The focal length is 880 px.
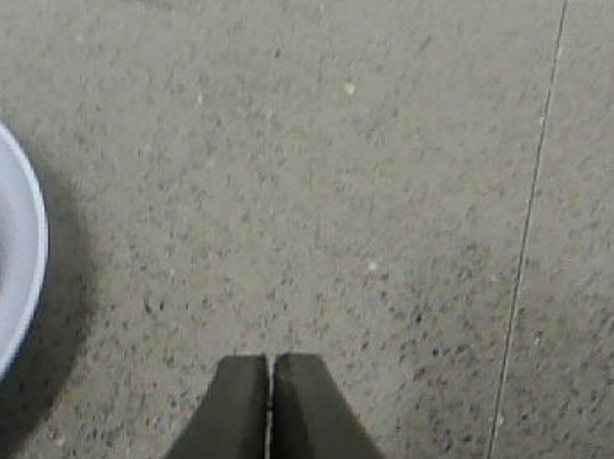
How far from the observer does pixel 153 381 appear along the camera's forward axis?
275 millimetres

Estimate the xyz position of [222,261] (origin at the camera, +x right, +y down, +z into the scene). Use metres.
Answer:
(-0.030, 0.011, 0.314)

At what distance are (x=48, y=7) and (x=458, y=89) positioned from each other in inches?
7.78

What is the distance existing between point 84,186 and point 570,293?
0.18 metres

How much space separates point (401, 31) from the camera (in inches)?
17.46

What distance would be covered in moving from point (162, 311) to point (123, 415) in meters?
0.04

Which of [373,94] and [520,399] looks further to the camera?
[373,94]

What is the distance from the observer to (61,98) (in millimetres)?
366

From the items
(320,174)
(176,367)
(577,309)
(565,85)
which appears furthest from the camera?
(565,85)

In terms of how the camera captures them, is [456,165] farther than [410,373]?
Yes

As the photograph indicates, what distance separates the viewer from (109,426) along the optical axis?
26.2 centimetres

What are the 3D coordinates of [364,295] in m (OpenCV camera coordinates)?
(0.021, 0.023, 0.314)

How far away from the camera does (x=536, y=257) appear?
34.0cm

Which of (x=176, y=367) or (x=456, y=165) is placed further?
(x=456, y=165)

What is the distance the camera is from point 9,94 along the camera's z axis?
1.190ft

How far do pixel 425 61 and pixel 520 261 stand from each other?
5.15 inches

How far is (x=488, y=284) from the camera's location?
1.071 feet

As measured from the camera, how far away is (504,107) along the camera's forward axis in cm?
40.9

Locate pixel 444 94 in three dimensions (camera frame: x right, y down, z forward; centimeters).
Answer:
(6.4, -6.3, 40.8)

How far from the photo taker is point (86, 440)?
0.26 m

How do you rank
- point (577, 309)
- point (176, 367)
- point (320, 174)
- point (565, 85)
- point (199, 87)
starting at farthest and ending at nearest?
point (565, 85) → point (199, 87) → point (320, 174) → point (577, 309) → point (176, 367)

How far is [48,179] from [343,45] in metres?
0.17

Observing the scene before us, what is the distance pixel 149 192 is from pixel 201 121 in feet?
0.16
